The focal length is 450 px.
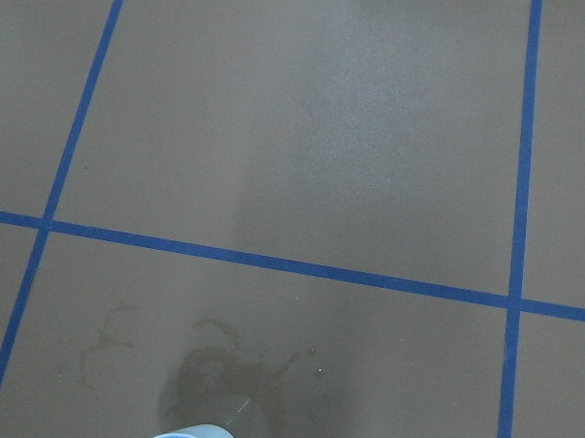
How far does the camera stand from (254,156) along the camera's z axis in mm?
394

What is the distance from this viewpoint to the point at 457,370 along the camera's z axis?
343 millimetres

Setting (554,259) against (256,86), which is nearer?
(554,259)

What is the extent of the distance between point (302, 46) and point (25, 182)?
28.0 cm

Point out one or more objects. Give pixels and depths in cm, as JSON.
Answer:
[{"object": "wet stain", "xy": [228, 377], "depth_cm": 35.3}]

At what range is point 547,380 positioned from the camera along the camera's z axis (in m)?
0.337

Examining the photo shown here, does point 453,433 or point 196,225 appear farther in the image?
point 196,225

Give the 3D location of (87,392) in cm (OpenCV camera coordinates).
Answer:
(-16.4, 13.9, 35.8)

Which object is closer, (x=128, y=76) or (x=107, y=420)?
(x=107, y=420)

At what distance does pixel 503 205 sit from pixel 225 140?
0.243 metres

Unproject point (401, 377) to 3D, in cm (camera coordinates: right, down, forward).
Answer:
(8.4, 12.2, 34.4)

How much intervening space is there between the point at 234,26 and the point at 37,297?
30.0 cm

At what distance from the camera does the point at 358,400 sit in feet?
1.124

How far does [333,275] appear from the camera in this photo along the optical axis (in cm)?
36.5

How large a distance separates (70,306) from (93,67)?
22.3cm

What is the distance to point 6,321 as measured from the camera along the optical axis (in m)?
0.376

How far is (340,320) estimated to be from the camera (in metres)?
0.357

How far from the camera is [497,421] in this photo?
0.333 metres
